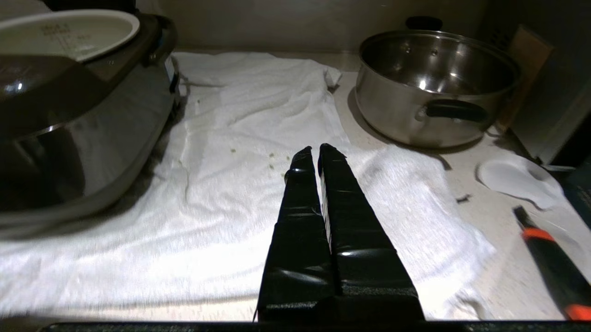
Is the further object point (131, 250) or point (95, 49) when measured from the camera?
point (95, 49)

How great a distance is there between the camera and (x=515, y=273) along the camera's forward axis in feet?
1.147

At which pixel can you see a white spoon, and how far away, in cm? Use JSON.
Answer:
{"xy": [517, 180], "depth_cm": 44.9}

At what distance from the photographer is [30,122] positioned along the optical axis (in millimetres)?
265

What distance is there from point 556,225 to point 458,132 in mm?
173

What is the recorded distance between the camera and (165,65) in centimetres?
46.7

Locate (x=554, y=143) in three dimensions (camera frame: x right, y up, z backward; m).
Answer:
(0.365, 0.037, -0.415)

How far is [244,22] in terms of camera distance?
678mm

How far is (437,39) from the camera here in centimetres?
56.8

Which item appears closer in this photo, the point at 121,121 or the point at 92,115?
the point at 92,115

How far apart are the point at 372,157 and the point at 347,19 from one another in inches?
15.85

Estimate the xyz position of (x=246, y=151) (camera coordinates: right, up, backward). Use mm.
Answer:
(-74, 28, -474)

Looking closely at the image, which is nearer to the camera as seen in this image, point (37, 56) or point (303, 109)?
point (37, 56)

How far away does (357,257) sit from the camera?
7.7 cm

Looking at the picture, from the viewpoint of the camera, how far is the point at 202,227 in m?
0.373

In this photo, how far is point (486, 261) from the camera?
14.11 inches

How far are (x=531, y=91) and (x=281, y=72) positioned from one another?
0.440 metres

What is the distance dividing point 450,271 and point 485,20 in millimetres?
560
